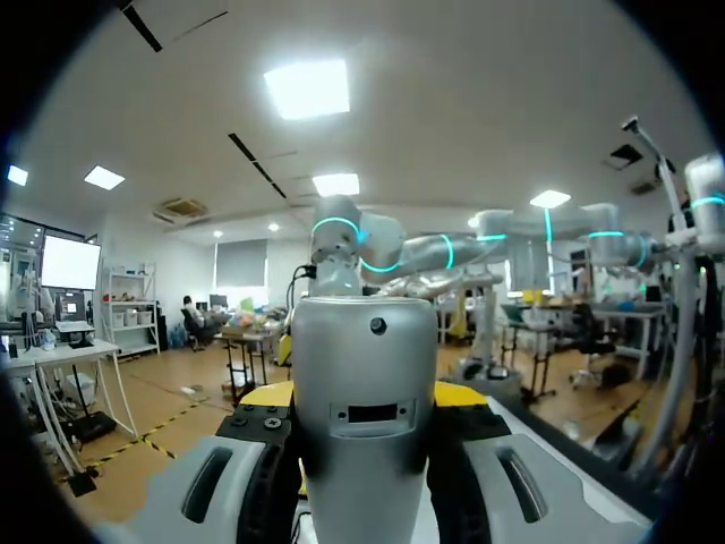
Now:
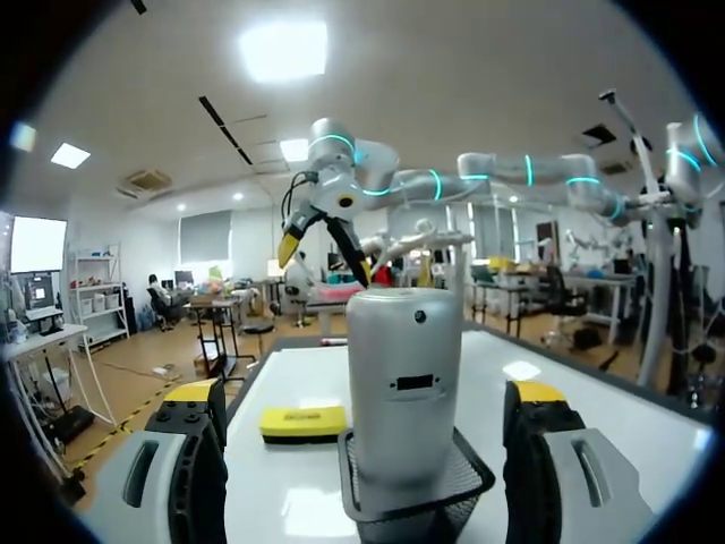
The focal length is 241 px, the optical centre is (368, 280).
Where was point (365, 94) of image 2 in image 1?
[392, 131]
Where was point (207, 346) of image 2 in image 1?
[236, 374]
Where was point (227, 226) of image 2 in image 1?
[263, 254]
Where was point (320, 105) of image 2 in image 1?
[347, 143]
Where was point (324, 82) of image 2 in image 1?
[350, 120]
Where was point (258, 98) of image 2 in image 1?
[287, 135]
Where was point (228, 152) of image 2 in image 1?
[261, 185]
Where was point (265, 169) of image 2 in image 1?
[299, 202]
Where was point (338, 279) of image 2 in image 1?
hidden
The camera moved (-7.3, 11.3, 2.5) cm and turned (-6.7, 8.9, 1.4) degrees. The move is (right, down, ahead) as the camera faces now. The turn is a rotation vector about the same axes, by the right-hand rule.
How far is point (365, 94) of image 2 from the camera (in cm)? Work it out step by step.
Same point in image 1: (392, 131)
Lens distortion: too large to triangulate
Estimated depth ~ 183.0 cm
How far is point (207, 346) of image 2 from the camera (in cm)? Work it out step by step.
Same point in image 1: (236, 374)
Lens distortion: too large to triangulate
Estimated depth ~ 238.8 cm
